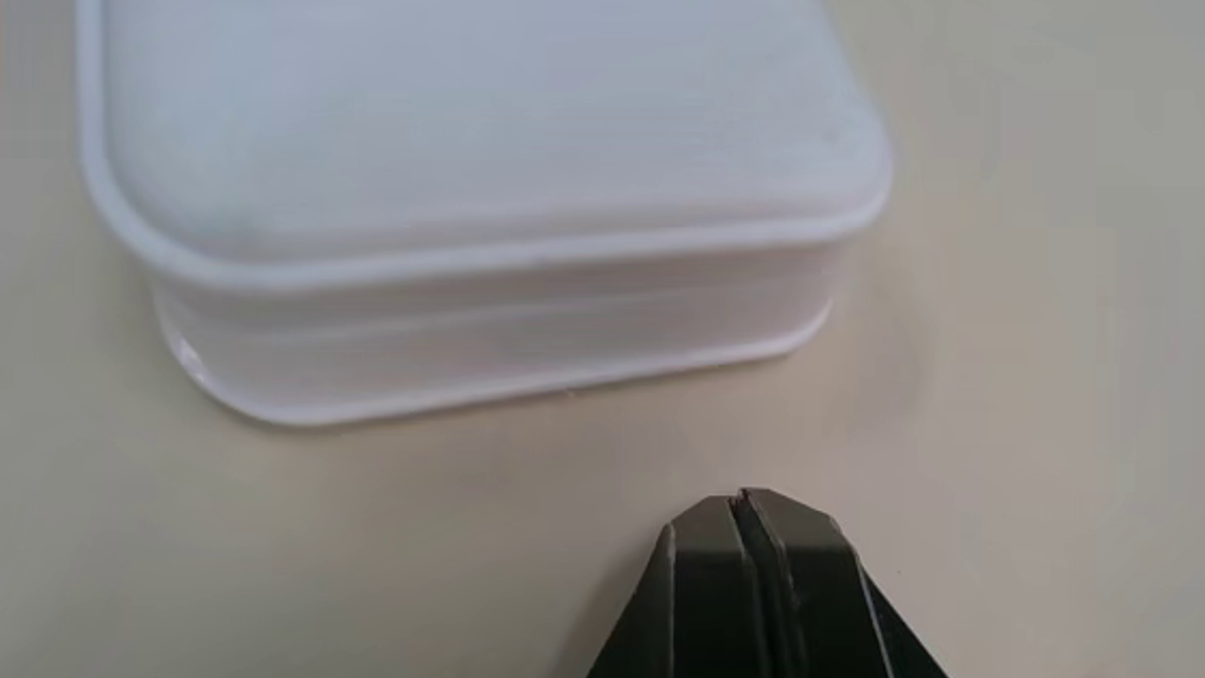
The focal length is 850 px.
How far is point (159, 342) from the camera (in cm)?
10.1
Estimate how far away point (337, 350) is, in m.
0.09
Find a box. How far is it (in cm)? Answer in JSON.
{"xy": [470, 166], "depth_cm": 8.1}
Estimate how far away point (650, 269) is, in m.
0.09
